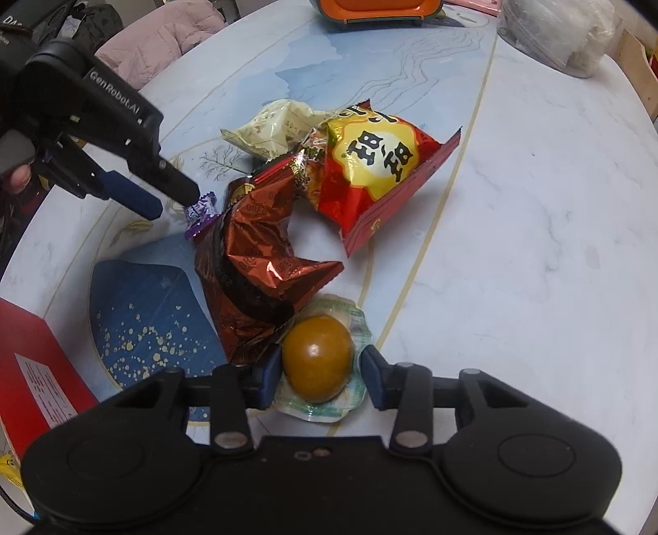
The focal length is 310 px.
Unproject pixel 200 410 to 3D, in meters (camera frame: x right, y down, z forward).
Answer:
(-0.076, 0.079, 0.165)

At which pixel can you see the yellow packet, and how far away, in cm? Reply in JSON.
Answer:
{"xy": [275, 127], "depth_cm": 19.3}

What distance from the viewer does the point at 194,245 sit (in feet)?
0.714

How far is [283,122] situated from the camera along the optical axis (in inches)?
7.66

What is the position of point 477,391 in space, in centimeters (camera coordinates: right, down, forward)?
(4.4, 3.1, 7.5)

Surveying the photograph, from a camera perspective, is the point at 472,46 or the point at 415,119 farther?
the point at 472,46

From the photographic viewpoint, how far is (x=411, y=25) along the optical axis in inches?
13.09

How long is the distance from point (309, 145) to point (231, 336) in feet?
0.391

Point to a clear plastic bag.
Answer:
[554,32]

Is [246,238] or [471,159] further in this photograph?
[471,159]

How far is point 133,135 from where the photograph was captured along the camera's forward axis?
11.5 centimetres

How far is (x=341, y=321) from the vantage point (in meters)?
0.147

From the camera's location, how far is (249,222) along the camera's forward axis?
153 mm

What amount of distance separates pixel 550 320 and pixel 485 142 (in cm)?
16.0

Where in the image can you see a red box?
(37, 370)

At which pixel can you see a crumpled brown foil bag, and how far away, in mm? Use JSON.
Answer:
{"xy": [255, 255], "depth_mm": 144}

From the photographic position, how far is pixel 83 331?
0.204 metres

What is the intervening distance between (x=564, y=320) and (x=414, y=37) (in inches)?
15.67

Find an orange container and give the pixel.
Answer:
(378, 10)

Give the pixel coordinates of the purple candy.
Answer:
(202,212)

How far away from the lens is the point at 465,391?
0.254 feet

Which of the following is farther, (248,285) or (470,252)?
(470,252)

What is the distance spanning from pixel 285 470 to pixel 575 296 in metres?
0.218
